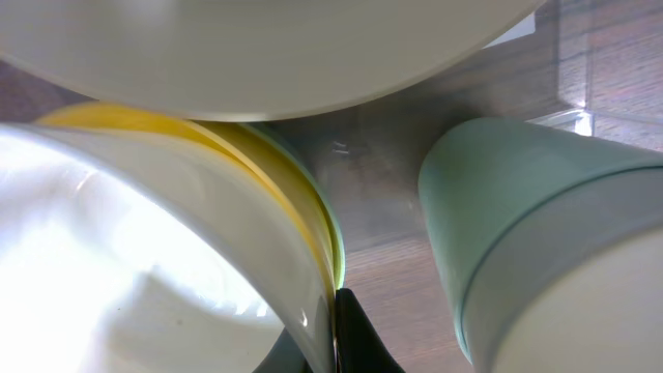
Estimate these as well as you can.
Q1. More than 74 millimetres between the camera and the surface at (421, 147)? Reply YES or NO.
A1. YES

Q2. What's the z-distance of the surface at (126, 25) from the camera? Spell it out.
A2. ninety-two millimetres

Q3. The surface at (2, 231) from the surface at (471, 39), distance? Spell it out.
A3. one hundred fifty-eight millimetres

Q4. what is distance of the surface at (341, 118) to the camera
Spell it out.
A4. one hundred fifty-eight millimetres

Q5. Okay, the surface at (2, 231) versus the surface at (471, 39): which one's closer to the camera?
A5. the surface at (471, 39)

Q6. How far does the surface at (165, 271) lie from the point of view of this shot? Spell it out.
A6. one hundred forty-eight millimetres

